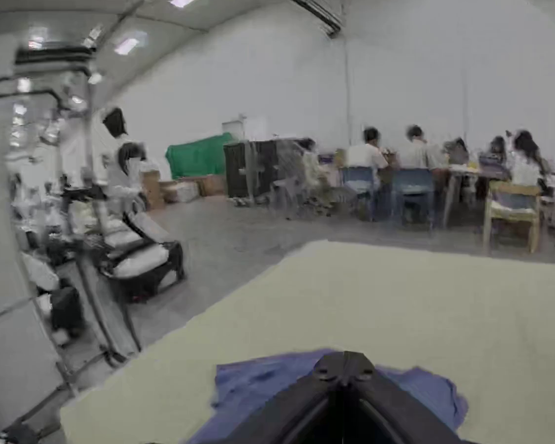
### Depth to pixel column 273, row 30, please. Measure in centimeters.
647.0 cm

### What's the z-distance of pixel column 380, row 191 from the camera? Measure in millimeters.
3603 mm

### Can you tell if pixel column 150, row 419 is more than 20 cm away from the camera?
yes

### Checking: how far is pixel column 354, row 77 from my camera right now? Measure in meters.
5.639 m

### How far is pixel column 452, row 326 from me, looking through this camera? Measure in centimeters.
67.0 cm

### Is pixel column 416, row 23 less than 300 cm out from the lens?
no

